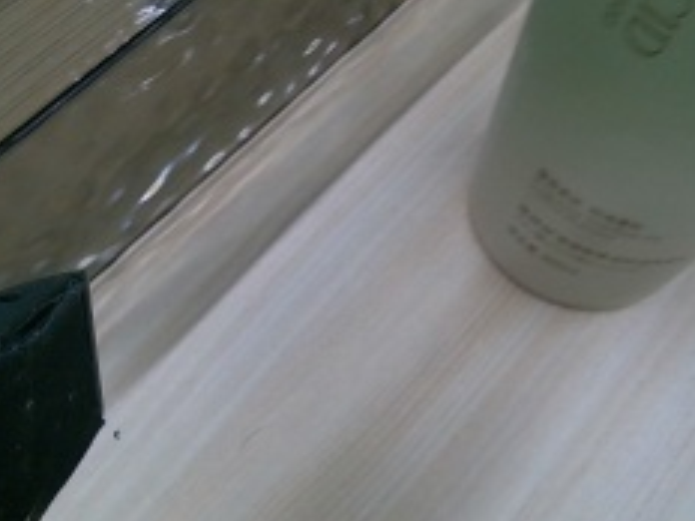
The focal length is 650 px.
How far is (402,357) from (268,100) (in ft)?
0.34

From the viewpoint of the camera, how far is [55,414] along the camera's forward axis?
0.259 feet

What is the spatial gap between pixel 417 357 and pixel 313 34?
0.381 ft

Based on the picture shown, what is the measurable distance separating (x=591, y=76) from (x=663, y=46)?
0.063ft

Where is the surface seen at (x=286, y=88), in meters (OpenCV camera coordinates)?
(-0.022, -0.063, 0.236)

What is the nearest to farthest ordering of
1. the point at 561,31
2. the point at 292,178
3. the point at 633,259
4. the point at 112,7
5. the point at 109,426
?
the point at 561,31 < the point at 633,259 < the point at 109,426 < the point at 292,178 < the point at 112,7

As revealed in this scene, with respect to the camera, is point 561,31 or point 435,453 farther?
point 435,453

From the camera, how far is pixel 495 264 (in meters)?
0.22

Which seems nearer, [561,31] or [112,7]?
[561,31]

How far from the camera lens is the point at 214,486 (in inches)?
7.57

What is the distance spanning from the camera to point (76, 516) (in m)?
0.19

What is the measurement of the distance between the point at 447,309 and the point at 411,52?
0.11m

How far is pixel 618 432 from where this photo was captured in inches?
7.79

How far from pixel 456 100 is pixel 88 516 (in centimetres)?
19.0

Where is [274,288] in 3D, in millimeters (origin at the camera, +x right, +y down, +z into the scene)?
(-25, 10, 218)

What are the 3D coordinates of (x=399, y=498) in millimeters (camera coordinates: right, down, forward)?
(15, 70, 191)

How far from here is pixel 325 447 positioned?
19.7 centimetres

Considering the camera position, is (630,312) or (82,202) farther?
(630,312)

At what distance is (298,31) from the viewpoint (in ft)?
0.71

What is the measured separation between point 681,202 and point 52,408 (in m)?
0.14

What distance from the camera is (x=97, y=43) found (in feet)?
0.85

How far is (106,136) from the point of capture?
6.87 inches

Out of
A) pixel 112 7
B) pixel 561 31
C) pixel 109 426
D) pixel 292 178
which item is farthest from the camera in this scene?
pixel 112 7
